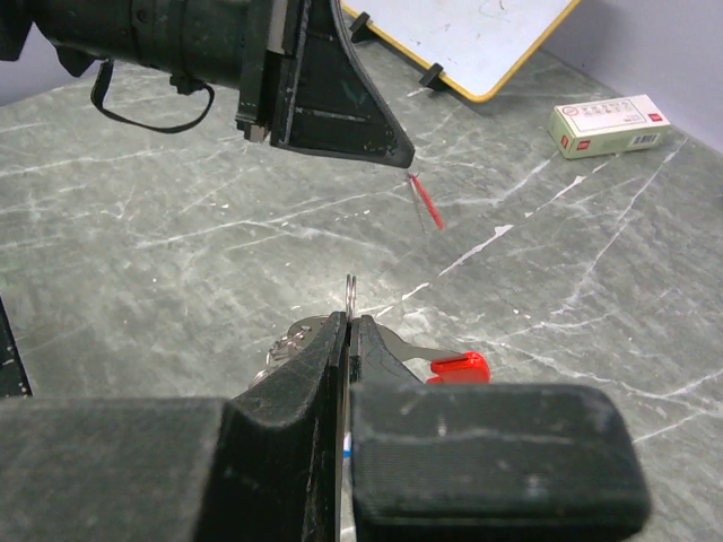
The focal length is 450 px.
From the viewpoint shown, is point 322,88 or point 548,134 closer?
point 322,88

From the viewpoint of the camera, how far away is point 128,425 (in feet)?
0.106

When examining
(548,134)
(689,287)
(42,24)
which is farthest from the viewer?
(548,134)

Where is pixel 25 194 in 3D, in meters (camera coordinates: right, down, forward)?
(-0.361, -0.077, 0.460)

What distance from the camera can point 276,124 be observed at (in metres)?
0.239

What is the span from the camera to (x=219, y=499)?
32mm

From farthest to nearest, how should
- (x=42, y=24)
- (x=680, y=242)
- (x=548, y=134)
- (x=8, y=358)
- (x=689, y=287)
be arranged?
(x=548, y=134) > (x=680, y=242) > (x=689, y=287) > (x=8, y=358) > (x=42, y=24)

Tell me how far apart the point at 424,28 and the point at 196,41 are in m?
0.427

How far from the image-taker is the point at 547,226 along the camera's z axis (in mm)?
445

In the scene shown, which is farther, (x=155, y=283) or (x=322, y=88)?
(x=155, y=283)

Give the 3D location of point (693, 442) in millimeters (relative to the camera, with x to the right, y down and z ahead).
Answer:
(243, 131, 330)

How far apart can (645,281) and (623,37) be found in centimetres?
34.7

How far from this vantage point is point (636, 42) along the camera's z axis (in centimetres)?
55.0

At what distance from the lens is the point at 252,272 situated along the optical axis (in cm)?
40.9

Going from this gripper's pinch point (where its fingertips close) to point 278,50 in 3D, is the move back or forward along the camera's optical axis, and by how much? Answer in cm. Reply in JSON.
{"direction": "forward", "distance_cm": 6.6}

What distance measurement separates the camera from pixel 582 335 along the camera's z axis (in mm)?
378

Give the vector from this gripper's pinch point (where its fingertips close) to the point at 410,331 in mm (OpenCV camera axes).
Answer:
(38, 37, 229)

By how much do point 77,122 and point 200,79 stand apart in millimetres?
395

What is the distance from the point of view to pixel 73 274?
1.330ft

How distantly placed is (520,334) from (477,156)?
0.220 m

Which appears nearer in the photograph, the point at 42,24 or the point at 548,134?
the point at 42,24

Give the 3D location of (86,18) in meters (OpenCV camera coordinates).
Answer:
(-0.136, -0.120, 0.211)

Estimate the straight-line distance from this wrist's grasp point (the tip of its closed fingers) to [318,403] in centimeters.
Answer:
7.4

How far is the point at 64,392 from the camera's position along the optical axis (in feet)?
1.130

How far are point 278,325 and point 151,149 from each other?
27.8 cm

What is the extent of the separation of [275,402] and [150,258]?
0.393 meters

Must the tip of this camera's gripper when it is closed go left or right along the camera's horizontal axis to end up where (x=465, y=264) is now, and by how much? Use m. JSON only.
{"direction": "right", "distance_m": 0.093}
